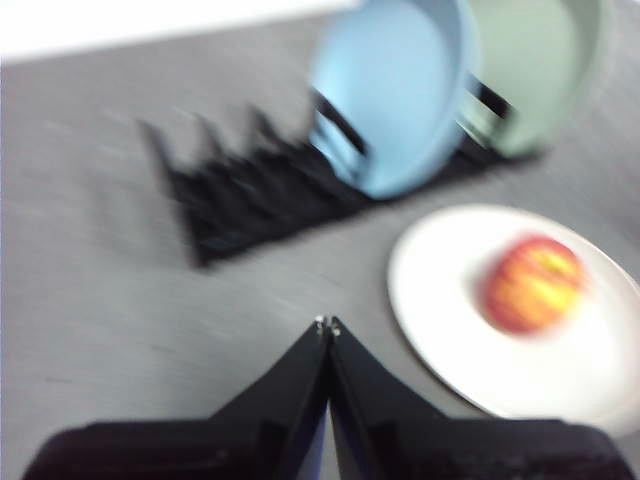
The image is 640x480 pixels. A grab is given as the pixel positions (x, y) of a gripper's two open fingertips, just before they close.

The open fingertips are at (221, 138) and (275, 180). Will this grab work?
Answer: No

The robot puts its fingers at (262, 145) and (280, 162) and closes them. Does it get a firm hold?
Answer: No

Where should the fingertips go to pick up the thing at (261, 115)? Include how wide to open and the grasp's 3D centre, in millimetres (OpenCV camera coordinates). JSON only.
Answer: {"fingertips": [[251, 128], [290, 172]], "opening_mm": 82, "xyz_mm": [-57, -91, 450]}

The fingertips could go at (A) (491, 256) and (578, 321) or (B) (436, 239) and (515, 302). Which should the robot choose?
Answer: A

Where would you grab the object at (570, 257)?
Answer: [[478, 259], [590, 316]]

